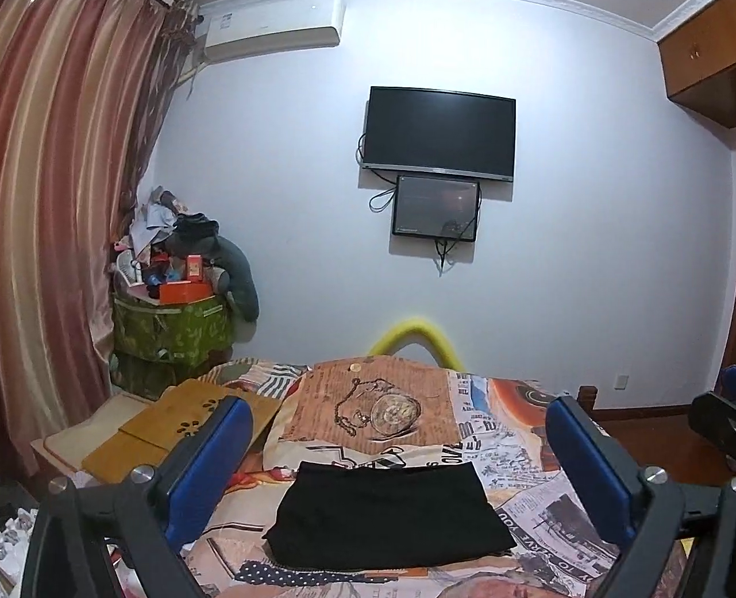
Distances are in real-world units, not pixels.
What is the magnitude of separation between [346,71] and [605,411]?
2.433 meters

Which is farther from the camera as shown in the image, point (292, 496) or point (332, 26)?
point (332, 26)

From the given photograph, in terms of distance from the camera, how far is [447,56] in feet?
4.914

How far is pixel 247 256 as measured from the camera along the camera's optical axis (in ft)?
6.030

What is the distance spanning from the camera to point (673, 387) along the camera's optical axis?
1603mm

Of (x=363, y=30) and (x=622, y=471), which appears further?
(x=363, y=30)

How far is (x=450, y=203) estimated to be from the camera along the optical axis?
156.6cm

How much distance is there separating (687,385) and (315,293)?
8.090 ft

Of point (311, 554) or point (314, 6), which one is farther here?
point (314, 6)

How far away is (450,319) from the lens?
1738 millimetres

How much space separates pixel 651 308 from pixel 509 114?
1.351 meters

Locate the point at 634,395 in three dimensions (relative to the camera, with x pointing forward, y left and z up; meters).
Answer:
(1.653, -1.615, -0.600)

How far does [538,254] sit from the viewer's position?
1615 millimetres

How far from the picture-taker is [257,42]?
5.046 feet

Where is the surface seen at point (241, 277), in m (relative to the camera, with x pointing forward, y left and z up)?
(1.728, 0.651, 0.111)

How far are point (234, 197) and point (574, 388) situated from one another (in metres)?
2.176

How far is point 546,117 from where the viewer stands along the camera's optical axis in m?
1.481
